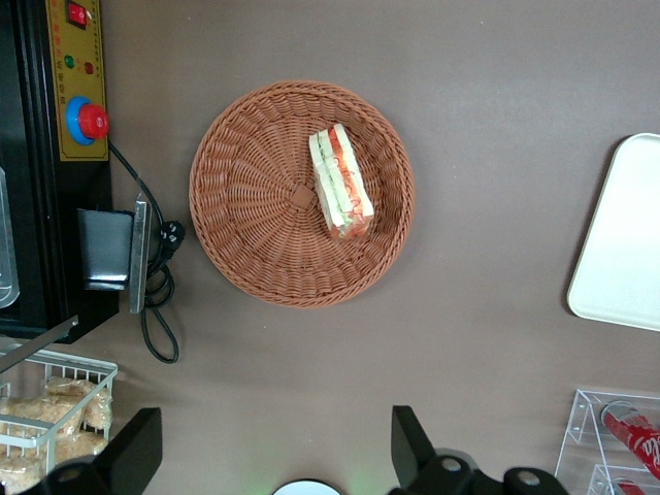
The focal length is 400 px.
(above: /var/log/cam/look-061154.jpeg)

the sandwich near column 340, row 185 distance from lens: 45.8 centimeters
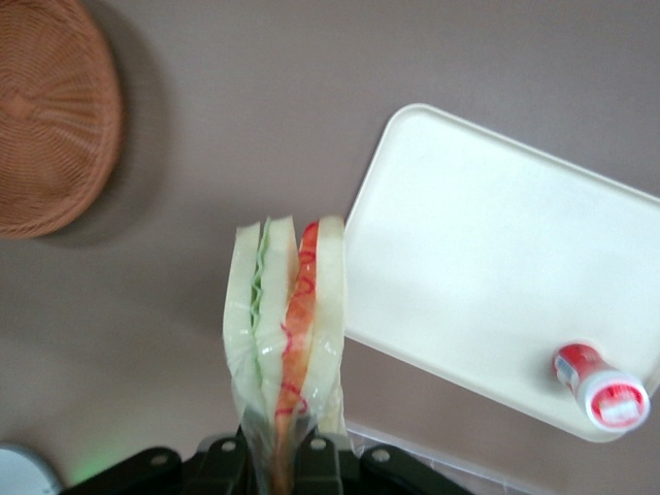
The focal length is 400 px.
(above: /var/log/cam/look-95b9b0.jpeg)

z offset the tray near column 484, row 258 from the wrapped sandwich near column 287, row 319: 28.7 centimeters
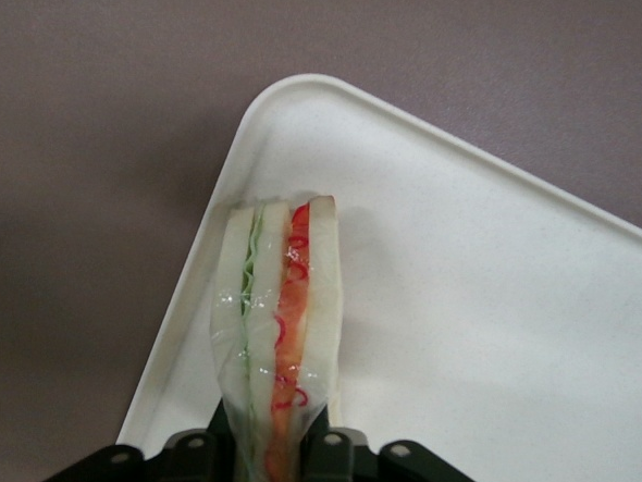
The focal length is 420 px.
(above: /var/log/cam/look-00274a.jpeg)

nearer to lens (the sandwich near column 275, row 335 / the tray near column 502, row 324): The sandwich
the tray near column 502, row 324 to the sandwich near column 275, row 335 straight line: 12.9 centimeters
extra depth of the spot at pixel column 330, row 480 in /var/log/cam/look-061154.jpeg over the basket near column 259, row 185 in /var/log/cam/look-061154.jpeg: 12.1 centimeters
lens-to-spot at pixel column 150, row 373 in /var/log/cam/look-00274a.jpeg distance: 22.8 centimeters
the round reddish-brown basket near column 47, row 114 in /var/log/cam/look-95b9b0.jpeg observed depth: 45.4 centimeters
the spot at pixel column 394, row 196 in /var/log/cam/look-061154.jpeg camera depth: 52.4 centimeters
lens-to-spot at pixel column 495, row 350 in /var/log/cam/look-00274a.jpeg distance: 21.1 centimeters
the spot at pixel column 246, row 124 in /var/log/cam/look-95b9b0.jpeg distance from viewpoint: 43.9 centimeters
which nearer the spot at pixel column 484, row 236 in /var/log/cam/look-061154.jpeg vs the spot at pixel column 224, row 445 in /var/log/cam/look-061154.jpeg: The spot at pixel column 484, row 236 in /var/log/cam/look-061154.jpeg
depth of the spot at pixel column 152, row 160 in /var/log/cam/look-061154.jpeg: 56.4 centimeters
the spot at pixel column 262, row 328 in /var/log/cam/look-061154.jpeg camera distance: 61.6 centimeters
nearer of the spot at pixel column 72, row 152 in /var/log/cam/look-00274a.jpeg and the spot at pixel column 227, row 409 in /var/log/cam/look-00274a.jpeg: The spot at pixel column 227, row 409 in /var/log/cam/look-00274a.jpeg
